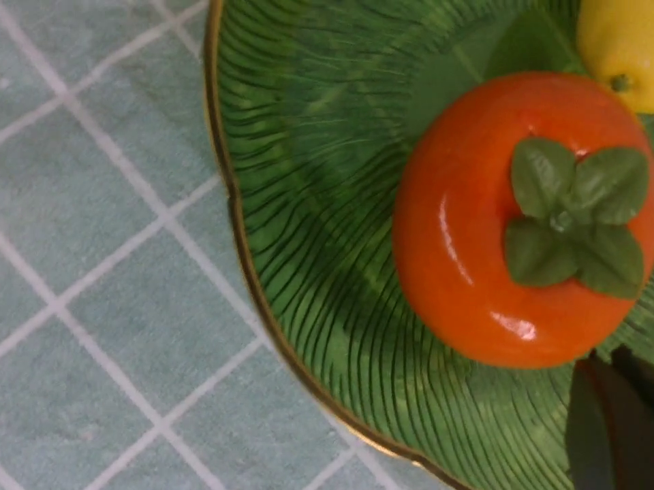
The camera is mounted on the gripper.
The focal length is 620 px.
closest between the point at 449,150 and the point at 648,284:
point at 449,150
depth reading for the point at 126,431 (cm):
19.3
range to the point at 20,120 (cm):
19.5
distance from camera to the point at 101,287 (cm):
19.6
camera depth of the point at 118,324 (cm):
19.6
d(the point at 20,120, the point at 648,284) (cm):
23.2
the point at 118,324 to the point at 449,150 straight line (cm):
11.4
